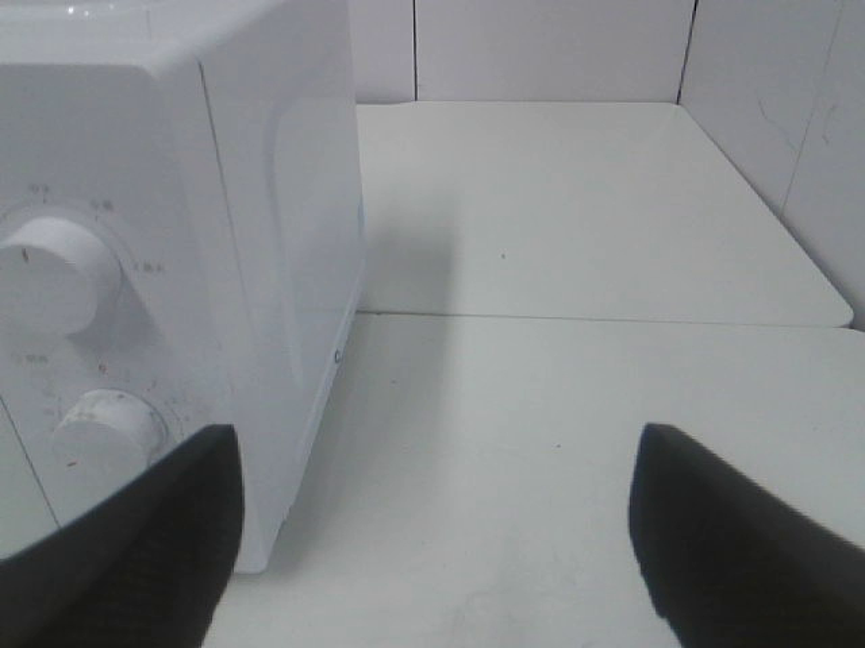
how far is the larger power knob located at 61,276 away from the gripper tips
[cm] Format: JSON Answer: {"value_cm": 15.6}
